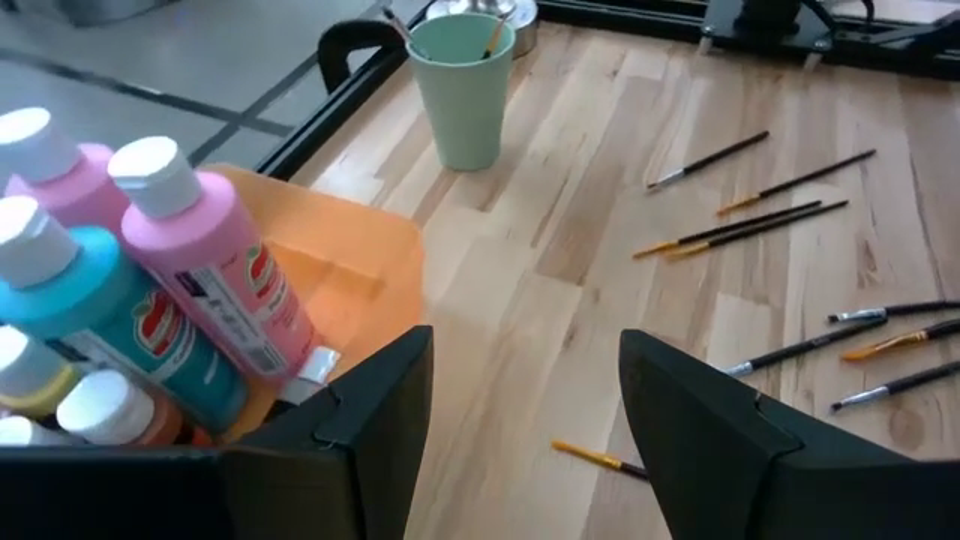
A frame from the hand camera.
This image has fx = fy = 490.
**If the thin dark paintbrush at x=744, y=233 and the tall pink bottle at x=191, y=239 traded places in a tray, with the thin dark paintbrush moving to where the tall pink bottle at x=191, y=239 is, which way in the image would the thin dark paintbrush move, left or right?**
left

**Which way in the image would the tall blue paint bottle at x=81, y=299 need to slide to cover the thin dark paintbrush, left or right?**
right

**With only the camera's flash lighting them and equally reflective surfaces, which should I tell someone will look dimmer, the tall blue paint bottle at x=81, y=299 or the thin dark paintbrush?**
the thin dark paintbrush

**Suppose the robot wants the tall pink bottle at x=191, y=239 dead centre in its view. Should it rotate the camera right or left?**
left

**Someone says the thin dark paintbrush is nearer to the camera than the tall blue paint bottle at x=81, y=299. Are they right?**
no

